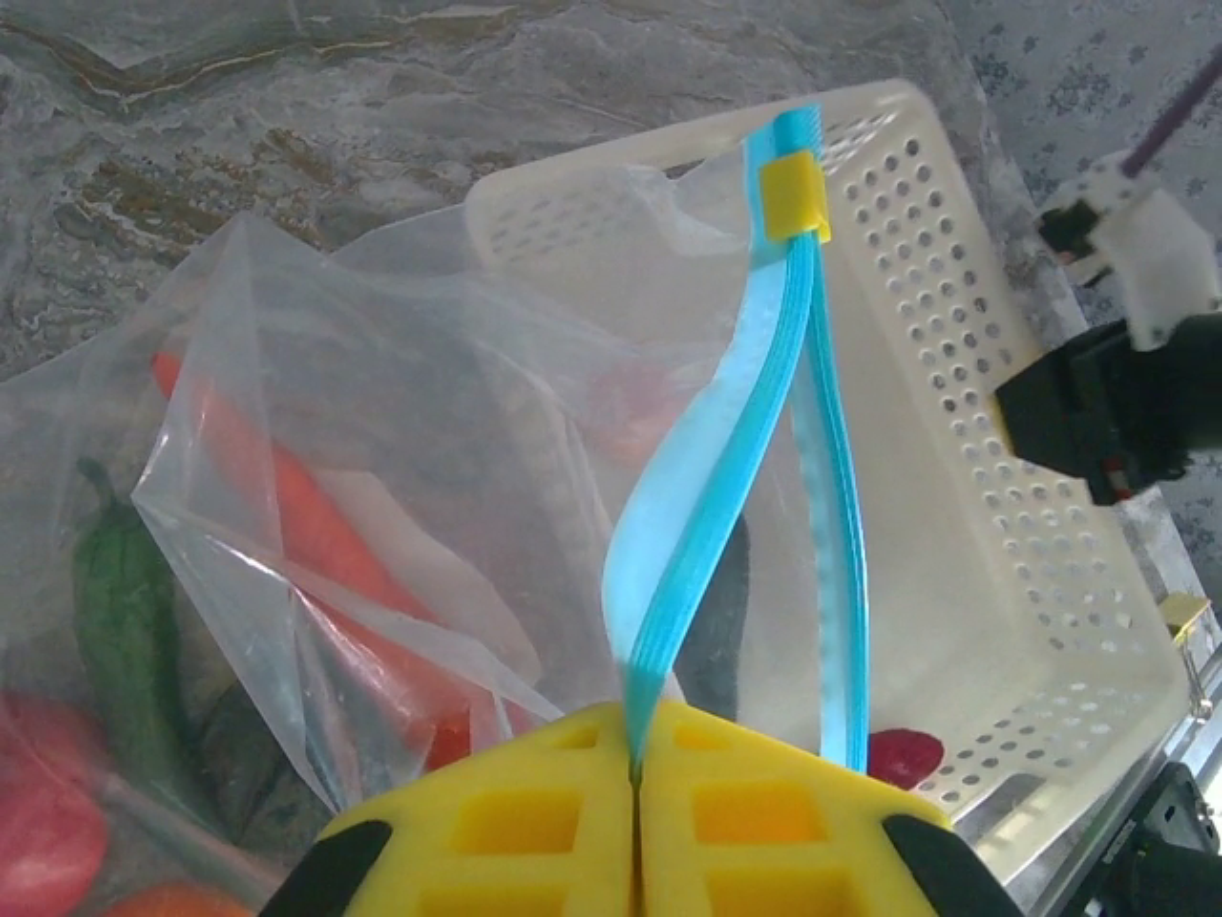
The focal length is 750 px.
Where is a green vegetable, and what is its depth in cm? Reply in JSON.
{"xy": [125, 621], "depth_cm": 25.6}
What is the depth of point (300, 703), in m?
0.262
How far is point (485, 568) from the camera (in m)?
0.321
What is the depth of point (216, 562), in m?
0.262
